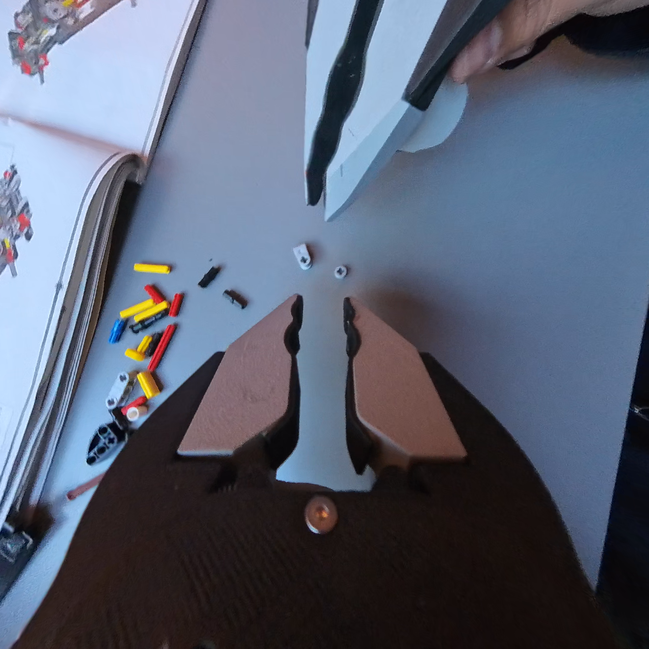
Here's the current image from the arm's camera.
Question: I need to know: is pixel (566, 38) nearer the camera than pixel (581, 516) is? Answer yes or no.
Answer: no

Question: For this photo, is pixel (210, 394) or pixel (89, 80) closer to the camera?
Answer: It's pixel (210, 394).

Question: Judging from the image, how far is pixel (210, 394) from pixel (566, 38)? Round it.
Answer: Roughly 30 centimeters in a straight line.

